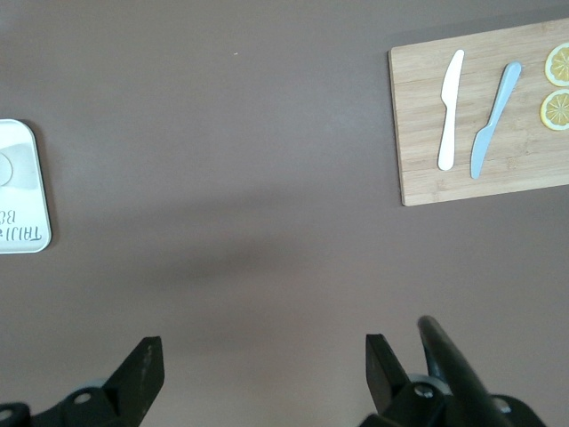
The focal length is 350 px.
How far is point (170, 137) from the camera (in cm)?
54.8
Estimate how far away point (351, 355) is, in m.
0.60
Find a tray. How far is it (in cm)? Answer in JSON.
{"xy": [22, 190], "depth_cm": 56.9}
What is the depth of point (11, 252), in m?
0.59
